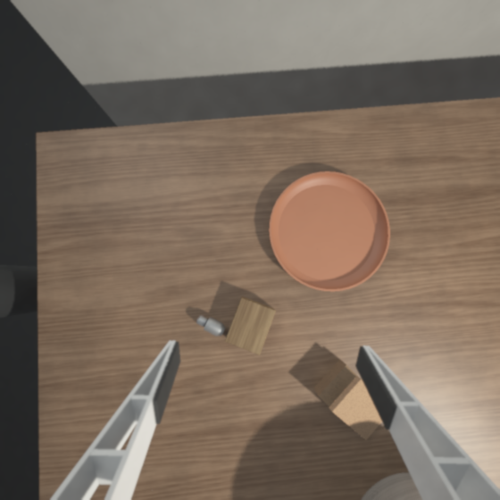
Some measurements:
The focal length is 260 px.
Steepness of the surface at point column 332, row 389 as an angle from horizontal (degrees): 1°
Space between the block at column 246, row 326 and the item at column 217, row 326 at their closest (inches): 0.2 in
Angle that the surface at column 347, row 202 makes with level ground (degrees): 0°
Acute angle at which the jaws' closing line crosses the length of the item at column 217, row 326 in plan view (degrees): 25°
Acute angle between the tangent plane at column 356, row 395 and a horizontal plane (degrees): 26°
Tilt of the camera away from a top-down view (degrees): 6°
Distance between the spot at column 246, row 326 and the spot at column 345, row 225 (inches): 8.1 in
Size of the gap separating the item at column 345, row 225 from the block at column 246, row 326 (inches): 2.0 in
